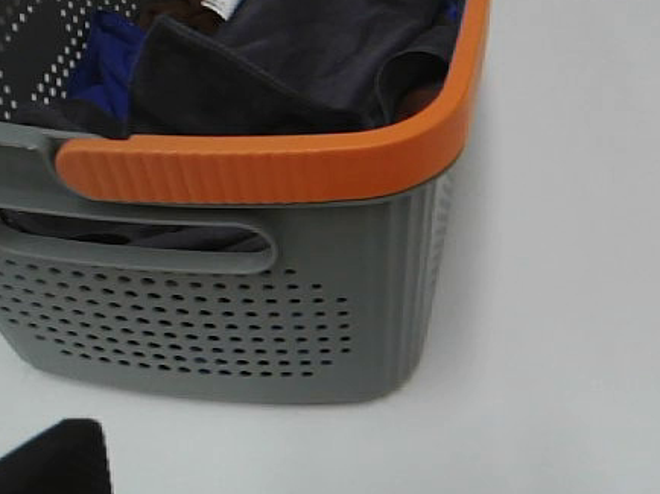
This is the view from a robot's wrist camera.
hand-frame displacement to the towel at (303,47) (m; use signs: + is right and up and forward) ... [-0.063, 0.033, 0.435]
